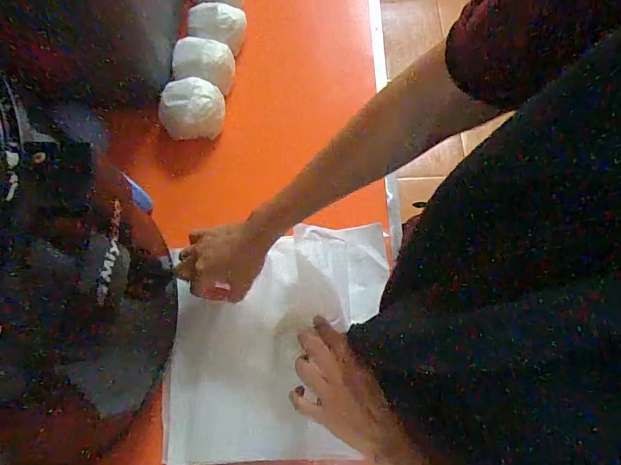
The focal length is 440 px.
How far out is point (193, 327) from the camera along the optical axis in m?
0.517

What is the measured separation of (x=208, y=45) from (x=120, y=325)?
15.57 inches

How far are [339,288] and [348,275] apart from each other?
1.9 cm

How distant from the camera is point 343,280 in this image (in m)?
0.529

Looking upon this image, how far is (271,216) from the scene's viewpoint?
1.512ft

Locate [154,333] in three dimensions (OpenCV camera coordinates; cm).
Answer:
(-18.2, 11.8, 51.0)

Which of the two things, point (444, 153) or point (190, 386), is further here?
point (190, 386)

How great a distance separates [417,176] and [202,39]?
1.298 feet

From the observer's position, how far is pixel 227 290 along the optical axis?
0.490 meters

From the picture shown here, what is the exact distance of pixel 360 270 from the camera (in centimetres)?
52.8

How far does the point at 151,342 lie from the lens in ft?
1.666

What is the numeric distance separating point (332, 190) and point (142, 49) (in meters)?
0.370

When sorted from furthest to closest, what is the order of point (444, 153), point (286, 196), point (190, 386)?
point (190, 386), point (286, 196), point (444, 153)

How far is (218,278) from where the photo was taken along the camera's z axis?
1.590 feet

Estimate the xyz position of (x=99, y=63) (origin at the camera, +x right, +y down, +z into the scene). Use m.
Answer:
(-0.282, -0.226, 0.584)

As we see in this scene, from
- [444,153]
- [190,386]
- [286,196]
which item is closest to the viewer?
[444,153]

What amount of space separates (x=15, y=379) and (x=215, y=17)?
524 millimetres

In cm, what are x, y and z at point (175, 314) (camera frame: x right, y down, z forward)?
(-16.0, 9.8, 52.0)

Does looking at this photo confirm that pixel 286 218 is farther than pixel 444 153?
Yes

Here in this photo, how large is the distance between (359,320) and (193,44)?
438mm

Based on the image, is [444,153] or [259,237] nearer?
[444,153]

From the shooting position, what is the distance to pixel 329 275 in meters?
0.528

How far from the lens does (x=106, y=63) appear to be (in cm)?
58.8
